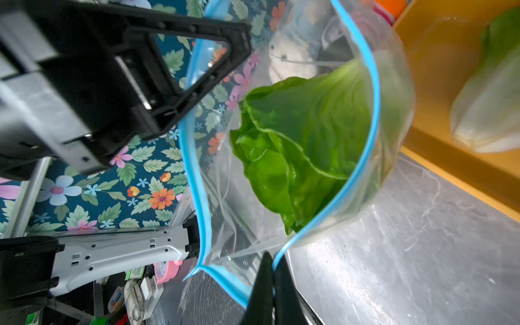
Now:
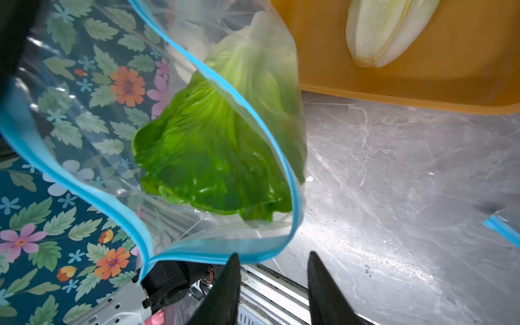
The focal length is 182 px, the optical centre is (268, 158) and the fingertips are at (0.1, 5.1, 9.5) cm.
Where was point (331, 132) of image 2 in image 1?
[393, 187]
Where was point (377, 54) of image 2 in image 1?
[479, 141]
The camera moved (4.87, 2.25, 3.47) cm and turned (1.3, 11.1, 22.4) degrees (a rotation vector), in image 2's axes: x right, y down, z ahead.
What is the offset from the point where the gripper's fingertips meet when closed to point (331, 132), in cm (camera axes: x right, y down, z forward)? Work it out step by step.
Same point in image 1: (393, 187)
Lens distortion: small
Without the rotation = (393, 187) rotated by (-1.3, -11.1, -22.4) degrees = (350, 150)
Shift in x = 350 - 331 = 19 px
Pixels from centre = 350 - 268 = 82 px
Depth = (focal length × move right - pixels from centre × move ahead) / shift = (182 × 4.87 - 82 × 3.47) / 19 = (886.34 - 284.54) / 19 = 601.8 / 19 = 31.7 cm
Right of the camera ≈ 10.9 cm
Down from the camera ≈ -4.1 cm
From the fingertips = (right, down, depth) - fingertips = (10.9, -4.1, 31.7) - (0.1, 5.1, 9.5) = (10.8, -9.2, 22.2) cm
Is that point where the fingertips would close? no
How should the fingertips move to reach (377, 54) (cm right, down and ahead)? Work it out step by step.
Same point in image 1: (479, 141)
Lens distortion: small, but non-square pixels can throw off triangulation
Estimated depth ≈ 23.9 cm
Right of the camera ≈ 14.2 cm
Down from the camera ≈ -12.7 cm
From the fingertips = (right, down, depth) - fingertips = (14.2, -12.7, 23.9) - (0.1, 5.1, 9.5) = (14.1, -17.8, 14.4) cm
Is that point where the fingertips would close? no
